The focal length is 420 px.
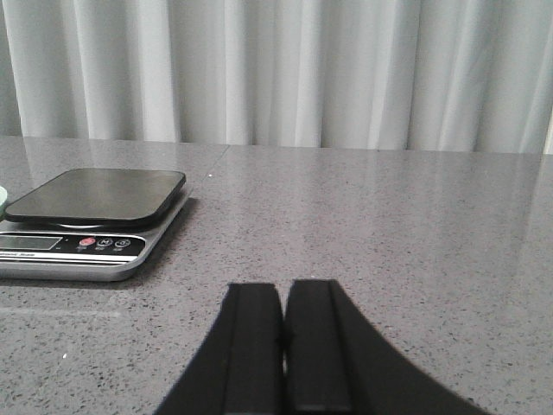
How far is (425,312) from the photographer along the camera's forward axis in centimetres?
30.5

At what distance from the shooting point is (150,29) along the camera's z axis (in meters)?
0.746

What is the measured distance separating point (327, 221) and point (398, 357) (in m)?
0.384

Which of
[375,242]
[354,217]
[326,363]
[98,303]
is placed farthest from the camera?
[354,217]

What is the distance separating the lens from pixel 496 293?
33.1cm

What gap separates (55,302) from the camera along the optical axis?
0.309 meters

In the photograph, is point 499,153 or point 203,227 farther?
point 499,153

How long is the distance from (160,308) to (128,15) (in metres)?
0.627

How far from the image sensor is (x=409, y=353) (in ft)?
0.867

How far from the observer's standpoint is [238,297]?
9.9 centimetres

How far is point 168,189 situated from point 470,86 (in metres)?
0.573

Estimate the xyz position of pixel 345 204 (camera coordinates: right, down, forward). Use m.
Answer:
(0.086, 0.008, 0.511)

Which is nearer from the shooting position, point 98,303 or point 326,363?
point 326,363

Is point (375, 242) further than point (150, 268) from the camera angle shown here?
Yes

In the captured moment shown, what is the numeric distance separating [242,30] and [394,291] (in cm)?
56.2

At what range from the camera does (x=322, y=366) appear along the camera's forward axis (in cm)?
7.7

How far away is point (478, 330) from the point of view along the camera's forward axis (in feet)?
0.942

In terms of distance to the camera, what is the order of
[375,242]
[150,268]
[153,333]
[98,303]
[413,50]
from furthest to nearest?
[413,50] → [375,242] → [150,268] → [98,303] → [153,333]

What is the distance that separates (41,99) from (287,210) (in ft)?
1.930

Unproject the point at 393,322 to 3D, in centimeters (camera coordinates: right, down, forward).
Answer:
(8.2, 8.6, 29.3)

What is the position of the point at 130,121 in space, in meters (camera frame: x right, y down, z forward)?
(-0.281, -0.148, 0.834)

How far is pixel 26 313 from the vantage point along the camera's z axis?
11.61 inches

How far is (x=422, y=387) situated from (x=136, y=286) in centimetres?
29.4
